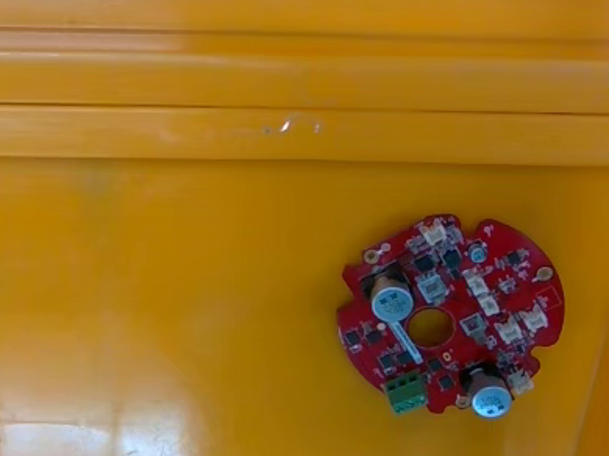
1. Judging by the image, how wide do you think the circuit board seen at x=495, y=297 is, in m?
0.091
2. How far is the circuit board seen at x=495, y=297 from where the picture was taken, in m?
0.250
